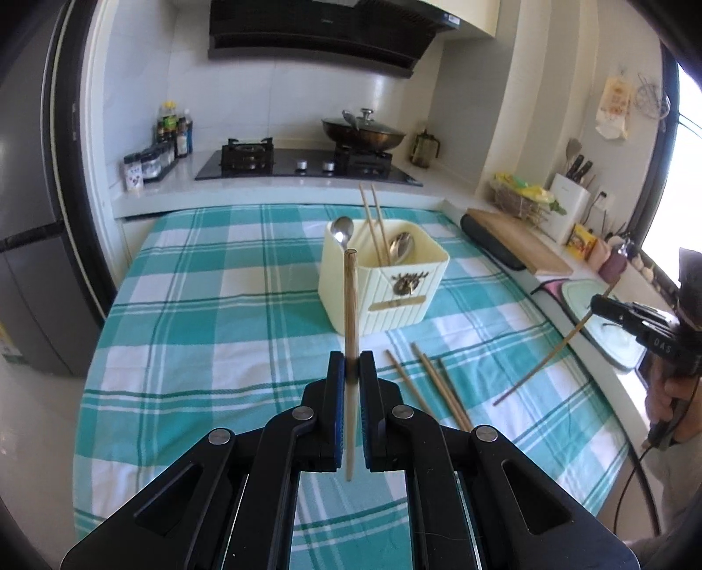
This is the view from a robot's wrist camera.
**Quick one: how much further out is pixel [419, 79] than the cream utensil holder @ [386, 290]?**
Estimated 0.652m.

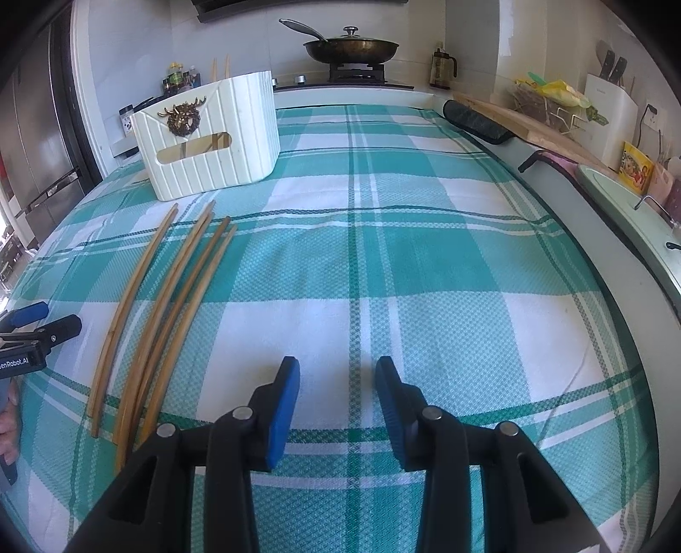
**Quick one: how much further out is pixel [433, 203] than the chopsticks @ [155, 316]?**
Estimated 0.078m.

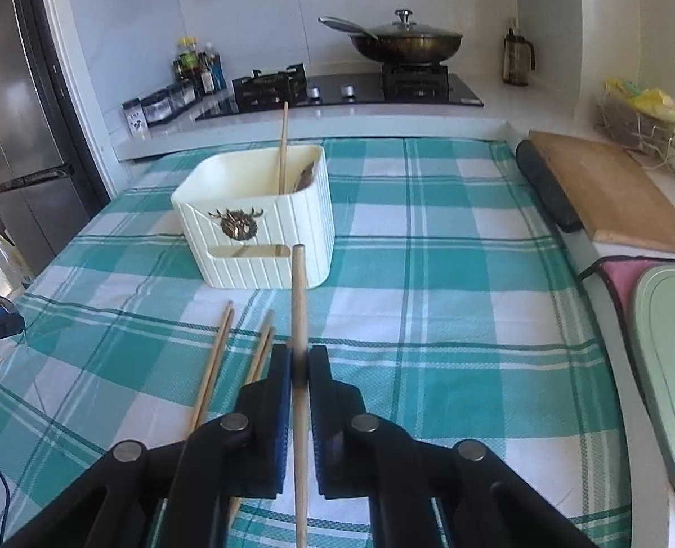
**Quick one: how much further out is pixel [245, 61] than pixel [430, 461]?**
Estimated 1.037m.

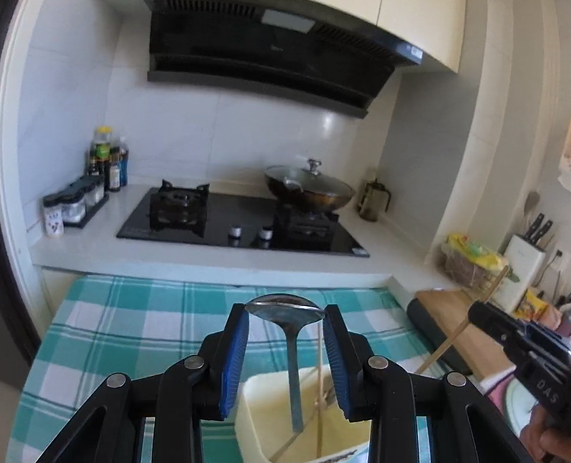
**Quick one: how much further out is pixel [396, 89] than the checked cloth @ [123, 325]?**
Estimated 0.632m.

